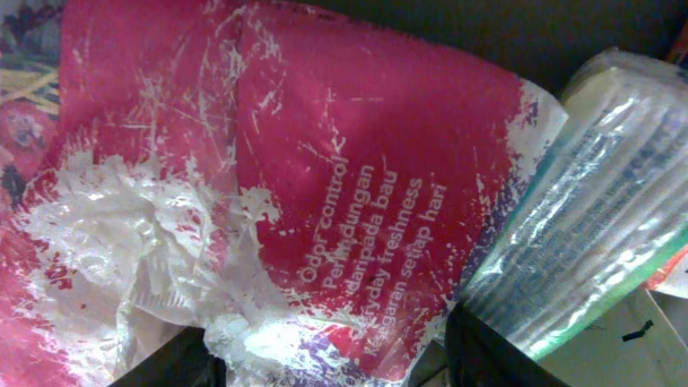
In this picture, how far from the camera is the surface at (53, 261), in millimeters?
~72 millimeters
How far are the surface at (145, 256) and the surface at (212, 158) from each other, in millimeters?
~25 millimeters
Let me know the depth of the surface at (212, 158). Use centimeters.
~6.0 centimeters
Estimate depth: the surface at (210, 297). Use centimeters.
~6.8 centimeters
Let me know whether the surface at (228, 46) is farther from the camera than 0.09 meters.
No
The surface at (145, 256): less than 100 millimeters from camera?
Yes
